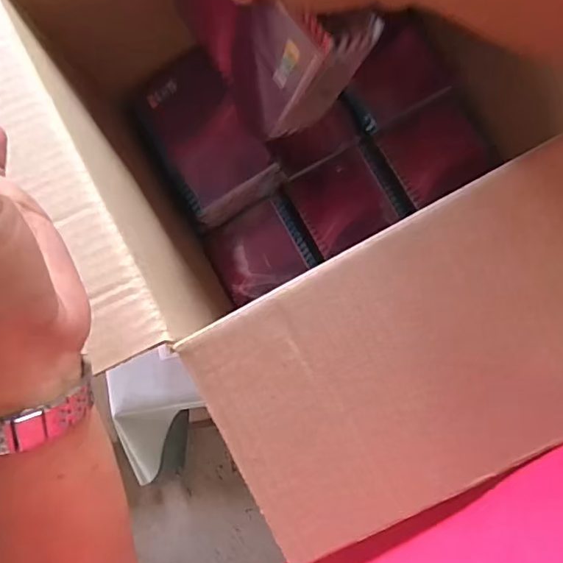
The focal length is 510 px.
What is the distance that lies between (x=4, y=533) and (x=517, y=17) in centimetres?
31.5

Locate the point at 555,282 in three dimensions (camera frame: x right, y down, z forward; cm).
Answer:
(14.1, 0.2, 26.4)

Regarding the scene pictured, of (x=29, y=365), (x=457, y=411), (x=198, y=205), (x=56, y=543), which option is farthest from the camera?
(x=198, y=205)

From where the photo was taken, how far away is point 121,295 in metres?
0.287

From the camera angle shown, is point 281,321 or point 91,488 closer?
point 91,488

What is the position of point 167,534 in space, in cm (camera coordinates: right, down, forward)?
(-30.3, 67.4, 128.9)

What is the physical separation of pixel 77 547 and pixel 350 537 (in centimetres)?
13.9

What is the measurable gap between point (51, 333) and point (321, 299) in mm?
137

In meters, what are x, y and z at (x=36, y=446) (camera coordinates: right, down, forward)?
(-0.096, 0.065, 0.195)

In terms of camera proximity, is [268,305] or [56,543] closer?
[56,543]

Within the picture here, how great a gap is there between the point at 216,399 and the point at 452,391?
0.129 metres

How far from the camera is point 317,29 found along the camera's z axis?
1.088 feet

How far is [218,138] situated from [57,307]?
1.090 ft

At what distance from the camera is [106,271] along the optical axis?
290mm

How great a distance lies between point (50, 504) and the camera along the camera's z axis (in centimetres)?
20.6

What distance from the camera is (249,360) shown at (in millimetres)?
279

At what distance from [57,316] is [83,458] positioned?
68mm

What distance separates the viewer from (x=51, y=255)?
0.220 m

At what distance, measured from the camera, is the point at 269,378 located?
0.906ft

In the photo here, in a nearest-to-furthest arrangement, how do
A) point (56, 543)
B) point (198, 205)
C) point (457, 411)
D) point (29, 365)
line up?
point (29, 365) → point (56, 543) → point (457, 411) → point (198, 205)

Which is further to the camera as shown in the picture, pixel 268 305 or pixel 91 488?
pixel 268 305

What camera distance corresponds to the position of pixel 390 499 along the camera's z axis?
0.264m

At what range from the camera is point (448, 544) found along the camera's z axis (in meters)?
0.247
